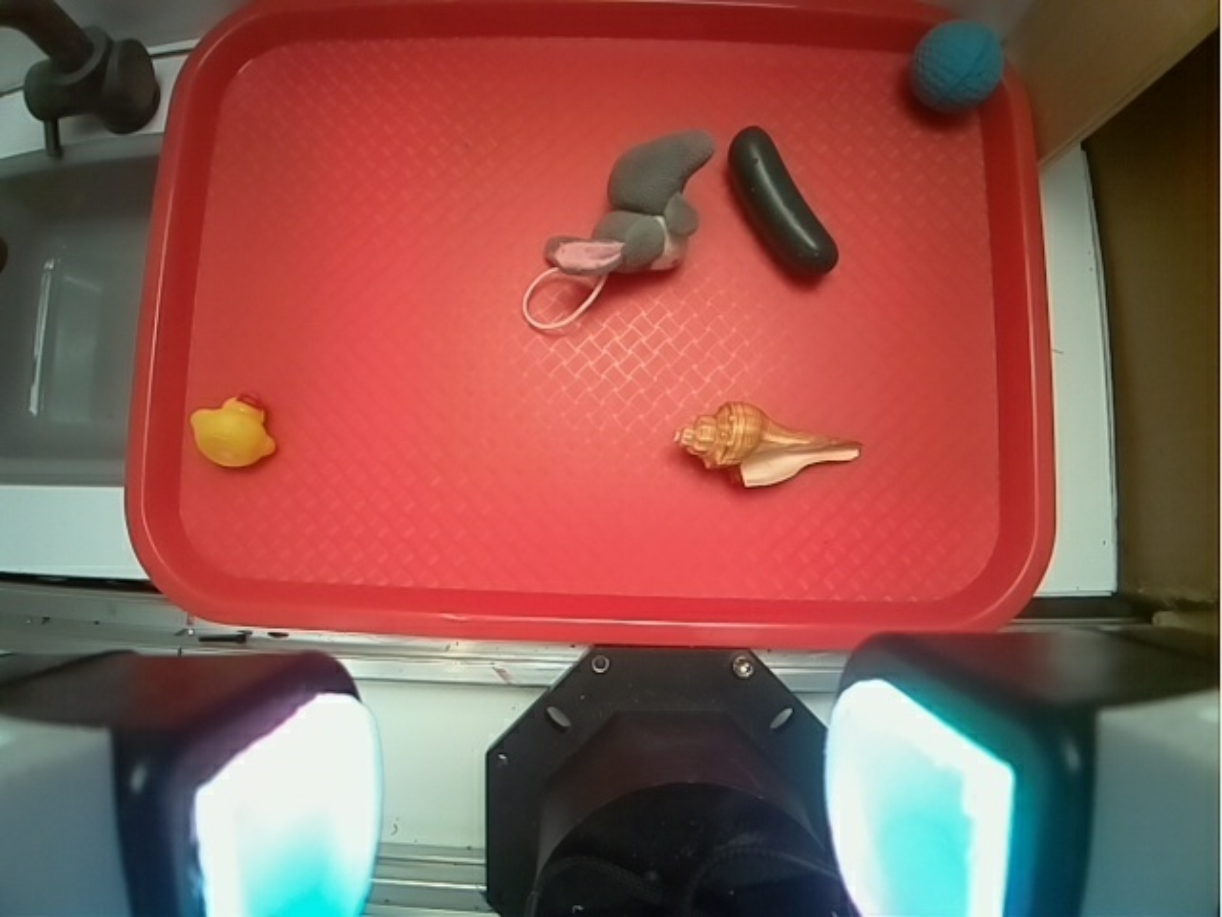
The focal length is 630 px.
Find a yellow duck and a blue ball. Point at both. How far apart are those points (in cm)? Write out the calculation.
Yellow duck: at (233, 434), depth ~ 28.5 cm
Blue ball: at (957, 63), depth ~ 27.7 cm
Difference in the image plane ~ 38.1 cm
Depth difference = 28.5 - 27.7 = 0.8 cm
Distance = sqrt(difference in the image plane**2 + depth difference**2) = sqrt(38.1**2 + 0.8**2) = 38.1 cm
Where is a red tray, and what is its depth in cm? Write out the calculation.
Position in the image: (380, 535)
Edge pixels: (142, 324), (1045, 324)
Apparent size = 1045 - 142 = 903 px
Actual size ~ 43.2 cm
Distance from the camera = focal length * actual size / apparent size = 630 * 43.2 / 903 = 30.1 cm
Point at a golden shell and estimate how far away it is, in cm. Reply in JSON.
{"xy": [758, 442], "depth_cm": 28.0}
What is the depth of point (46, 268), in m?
0.316
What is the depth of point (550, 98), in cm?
31.1
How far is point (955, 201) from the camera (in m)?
0.308
